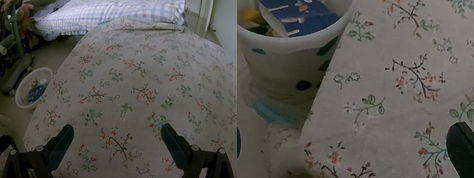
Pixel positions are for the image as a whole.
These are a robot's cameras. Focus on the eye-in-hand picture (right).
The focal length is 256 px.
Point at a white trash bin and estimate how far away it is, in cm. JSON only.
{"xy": [286, 59], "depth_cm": 28.2}
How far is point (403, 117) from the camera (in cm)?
20.3
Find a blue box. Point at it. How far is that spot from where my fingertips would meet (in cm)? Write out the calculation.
Where the fingertips would meet: pixel (345, 118), depth ≈ 13.1 cm
Blue box: pixel (297, 17), depth ≈ 28.9 cm
Forward = object depth − fingertip depth = 28.9 − 13.1 = 15.8 cm
Right of the fingertips ≈ -5.6 cm
Down from the fingertips ≈ -7.4 cm
Distance = √(forward² + right² + down²) = √(15.8² + (-5.6)² + (-7.4)²) = 18.3 cm
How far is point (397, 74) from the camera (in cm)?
22.9
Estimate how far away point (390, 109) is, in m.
0.21
